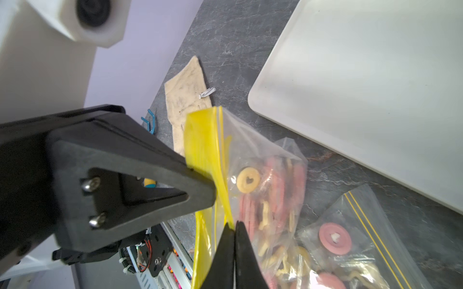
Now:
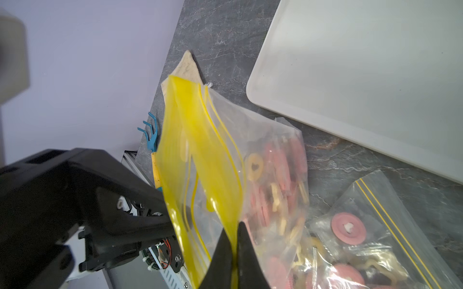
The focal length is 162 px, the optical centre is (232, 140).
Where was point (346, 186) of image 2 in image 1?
[335, 198]
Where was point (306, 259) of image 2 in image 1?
[291, 267]
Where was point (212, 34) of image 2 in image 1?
[220, 44]
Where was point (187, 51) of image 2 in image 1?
[194, 57]
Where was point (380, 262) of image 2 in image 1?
[363, 274]
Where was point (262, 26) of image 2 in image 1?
[268, 43]
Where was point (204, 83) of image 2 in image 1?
[207, 87]
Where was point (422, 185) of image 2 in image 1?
[405, 203]
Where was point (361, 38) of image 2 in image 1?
[357, 64]
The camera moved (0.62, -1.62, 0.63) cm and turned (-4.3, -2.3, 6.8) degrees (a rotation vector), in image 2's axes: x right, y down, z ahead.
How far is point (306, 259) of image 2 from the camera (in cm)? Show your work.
Same point in image 1: (291, 267)
Lens distortion: small, but non-square pixels can throw off triangulation
Depth by eye ≈ 19.8 cm
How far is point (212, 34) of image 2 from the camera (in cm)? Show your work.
Same point in image 1: (220, 44)
Lens distortion: small, but non-square pixels can throw off triangulation
Depth by eye ≈ 39.1 cm
